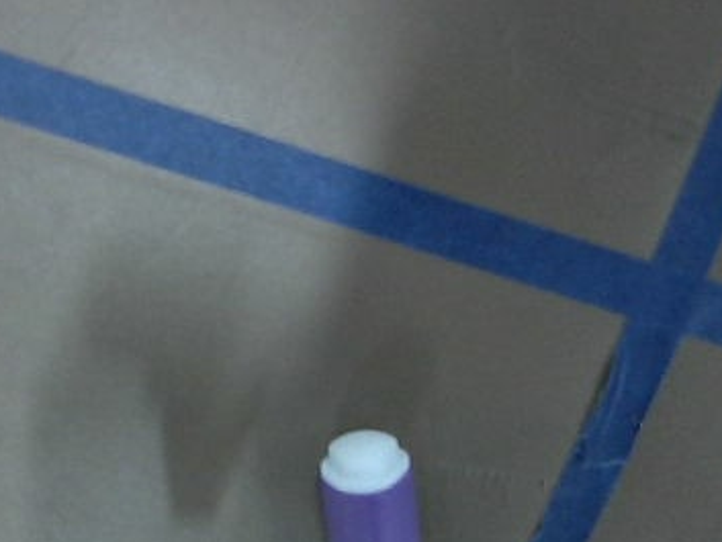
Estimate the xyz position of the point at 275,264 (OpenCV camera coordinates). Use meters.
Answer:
(-0.014, -0.001, 0.158)

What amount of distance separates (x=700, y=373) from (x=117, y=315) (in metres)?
0.10

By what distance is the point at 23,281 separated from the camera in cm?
15.6

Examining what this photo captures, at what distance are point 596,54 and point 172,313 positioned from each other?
8.0 cm

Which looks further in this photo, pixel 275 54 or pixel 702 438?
pixel 702 438

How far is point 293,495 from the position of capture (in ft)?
0.56

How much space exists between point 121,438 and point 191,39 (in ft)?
0.23

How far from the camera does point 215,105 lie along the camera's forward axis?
15.1cm

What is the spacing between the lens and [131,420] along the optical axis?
163mm

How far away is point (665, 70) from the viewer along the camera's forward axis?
0.15 meters

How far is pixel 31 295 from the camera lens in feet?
0.51

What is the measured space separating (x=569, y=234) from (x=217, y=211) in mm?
58

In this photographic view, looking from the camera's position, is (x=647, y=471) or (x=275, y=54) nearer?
(x=275, y=54)

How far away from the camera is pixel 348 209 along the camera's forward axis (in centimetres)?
15.6

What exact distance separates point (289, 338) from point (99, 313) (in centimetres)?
3.2

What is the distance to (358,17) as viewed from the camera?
14.9cm

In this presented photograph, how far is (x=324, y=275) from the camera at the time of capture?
159mm

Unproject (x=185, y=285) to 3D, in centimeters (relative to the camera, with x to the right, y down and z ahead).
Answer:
(-2.9, 0.2, 15.8)

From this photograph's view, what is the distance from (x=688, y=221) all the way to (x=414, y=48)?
54 millimetres

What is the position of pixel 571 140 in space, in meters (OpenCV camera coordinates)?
(0.034, -0.021, 0.155)
